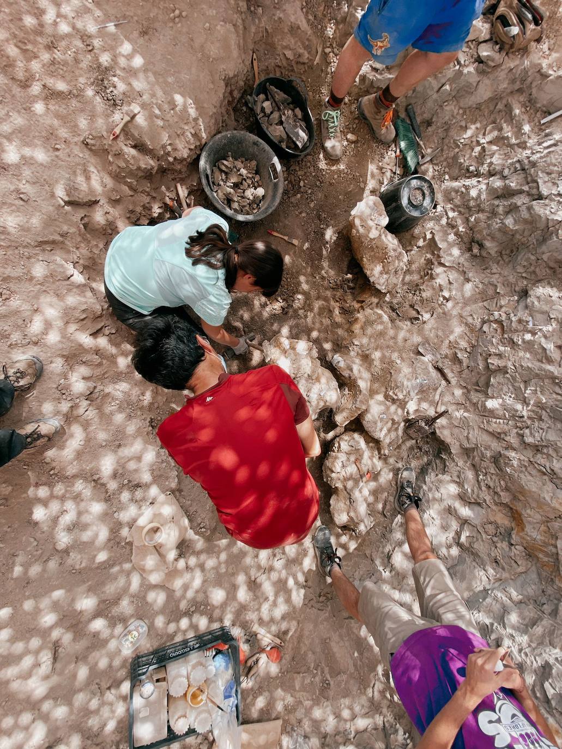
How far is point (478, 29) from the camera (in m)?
3.26
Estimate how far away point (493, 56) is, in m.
3.28
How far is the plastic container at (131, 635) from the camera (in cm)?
234.2
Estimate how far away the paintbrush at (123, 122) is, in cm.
243.8
